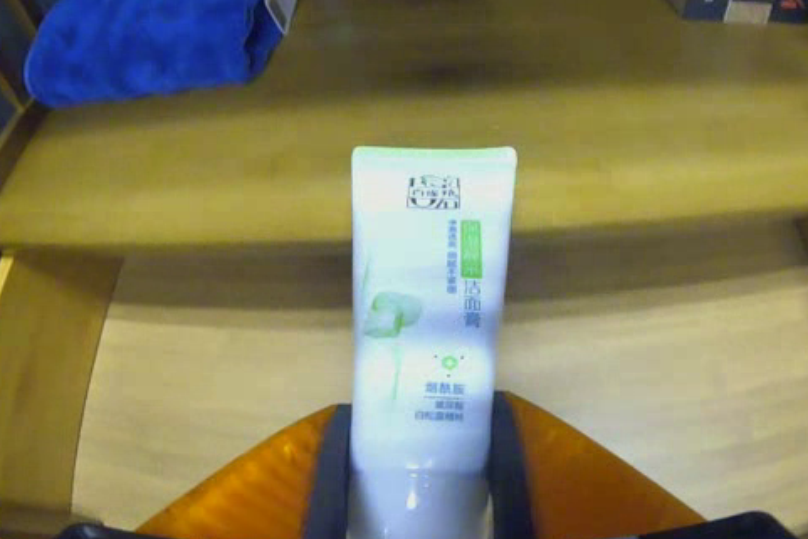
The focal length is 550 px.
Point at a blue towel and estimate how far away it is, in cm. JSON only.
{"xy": [165, 7], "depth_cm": 29.0}
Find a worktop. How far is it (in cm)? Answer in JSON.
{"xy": [506, 71], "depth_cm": 29.4}
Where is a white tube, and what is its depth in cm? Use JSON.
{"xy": [429, 323], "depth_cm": 12.7}
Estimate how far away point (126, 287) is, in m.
0.375
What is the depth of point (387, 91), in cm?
29.4
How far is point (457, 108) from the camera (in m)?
0.278
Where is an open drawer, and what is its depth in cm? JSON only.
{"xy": [674, 373], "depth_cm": 29.4}
